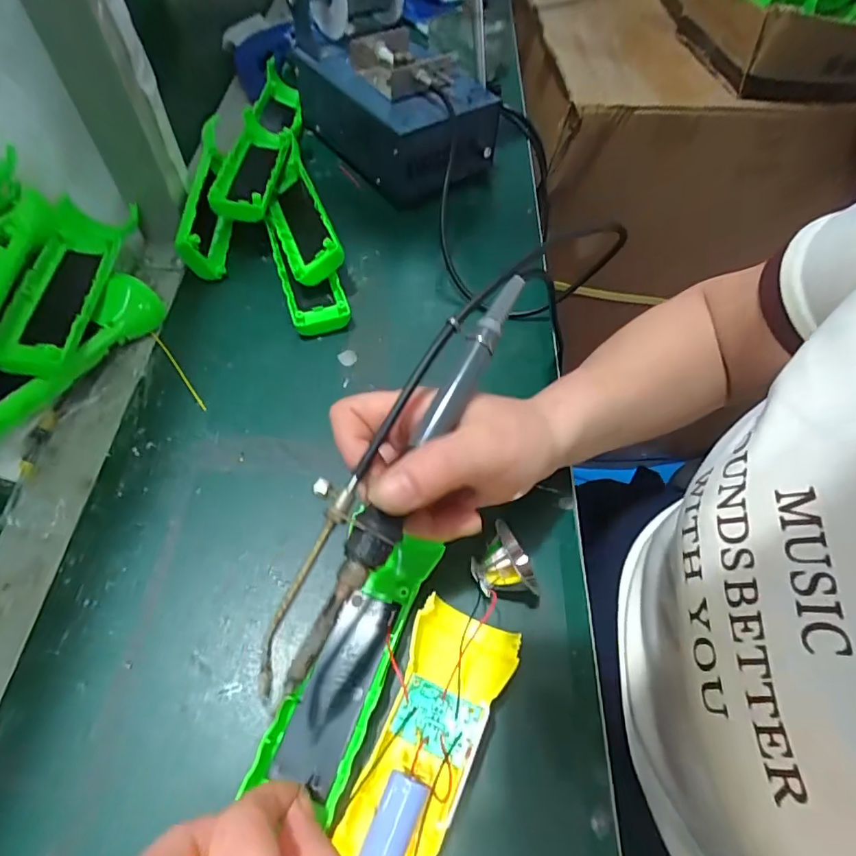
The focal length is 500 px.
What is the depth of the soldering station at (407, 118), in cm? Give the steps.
Endpoints: (298, 43), (453, 184)
Actual span: about 20.0 cm
Apparent span = sqrt((453 - 298)^2 + (184 - 43)^2) = 210 px
Distance from the camera = focal length * actual span / apparent span = 500 * 20.0 / 210 = 47.6 cm
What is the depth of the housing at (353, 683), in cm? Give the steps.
Endpoints: (439, 542), (322, 827)
Actual span: about 15.6 cm
Apparent span = sqrt((439 - 322)^2 + (827 - 542)^2) = 308 px
Distance from the camera = focal length * actual span / apparent span = 500 * 15.6 / 308 = 25.3 cm
